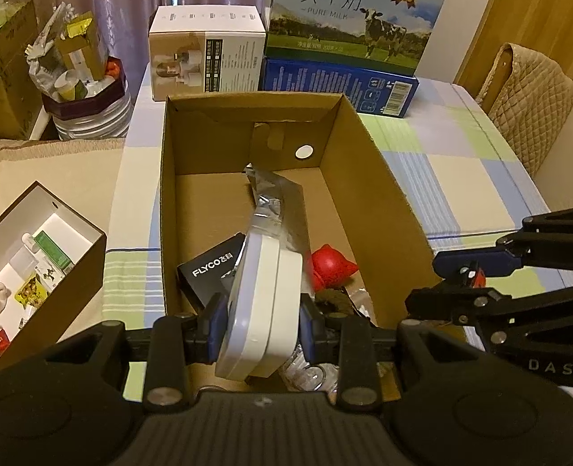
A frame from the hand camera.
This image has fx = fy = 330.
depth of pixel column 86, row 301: 544 millimetres
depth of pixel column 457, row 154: 569 millimetres
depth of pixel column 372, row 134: 547 millimetres
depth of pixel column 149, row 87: 512 millimetres
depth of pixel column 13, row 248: 552 millimetres
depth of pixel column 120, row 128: 965 millimetres
